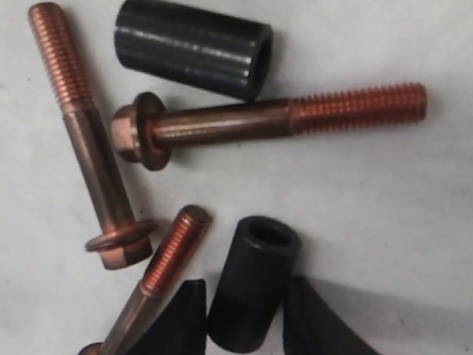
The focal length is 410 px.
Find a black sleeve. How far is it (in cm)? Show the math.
Location: (253, 278)
Endpoints: (229, 351), (275, 219)
Size in the image = sqrt((275 - 229)^2 + (351 - 219)^2) = 140 px
Actual size ≈ 3.6 cm
Depth = focal length * actual size / size in the image = 410 * 3.6 / 140 = 10.5 cm
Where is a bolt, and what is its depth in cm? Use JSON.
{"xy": [161, 270], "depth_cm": 11.5}
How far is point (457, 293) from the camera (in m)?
0.108
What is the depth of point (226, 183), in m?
0.116
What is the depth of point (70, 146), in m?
0.127
